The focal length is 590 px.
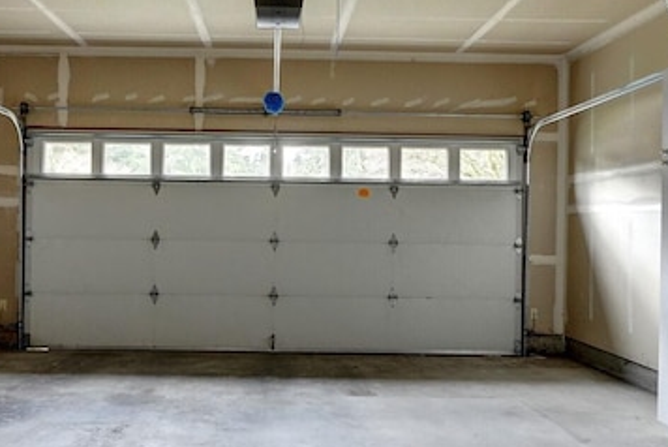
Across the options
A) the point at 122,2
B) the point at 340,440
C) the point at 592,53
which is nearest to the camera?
the point at 340,440

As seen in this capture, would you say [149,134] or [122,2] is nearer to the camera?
[122,2]

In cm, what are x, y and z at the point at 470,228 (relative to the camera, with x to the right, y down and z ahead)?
(133, 5, 586)

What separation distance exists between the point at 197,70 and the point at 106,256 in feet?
6.67

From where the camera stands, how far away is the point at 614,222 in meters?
5.04

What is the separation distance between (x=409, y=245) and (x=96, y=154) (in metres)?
3.21

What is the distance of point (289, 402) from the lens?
4.03 m

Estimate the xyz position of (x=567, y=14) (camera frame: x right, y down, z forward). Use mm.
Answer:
(1813, -1630, 4687)

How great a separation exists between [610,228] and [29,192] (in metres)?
5.35

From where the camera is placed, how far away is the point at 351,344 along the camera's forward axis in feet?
18.9

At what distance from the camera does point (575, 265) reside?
18.7ft

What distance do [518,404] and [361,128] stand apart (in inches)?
116

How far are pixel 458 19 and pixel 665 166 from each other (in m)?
2.10

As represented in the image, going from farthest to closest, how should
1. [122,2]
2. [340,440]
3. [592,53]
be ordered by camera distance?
[592,53] > [122,2] > [340,440]

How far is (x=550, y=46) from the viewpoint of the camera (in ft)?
18.2

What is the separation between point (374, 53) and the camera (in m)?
5.77

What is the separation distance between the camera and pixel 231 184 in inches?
226

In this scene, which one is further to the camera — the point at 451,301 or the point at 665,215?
the point at 451,301

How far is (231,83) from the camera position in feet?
18.8

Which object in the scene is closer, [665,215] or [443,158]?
[665,215]

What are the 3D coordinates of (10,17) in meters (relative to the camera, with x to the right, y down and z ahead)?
(-2.68, -1.70, 4.75)

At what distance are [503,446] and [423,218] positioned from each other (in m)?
2.81

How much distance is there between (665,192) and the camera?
3.43 m
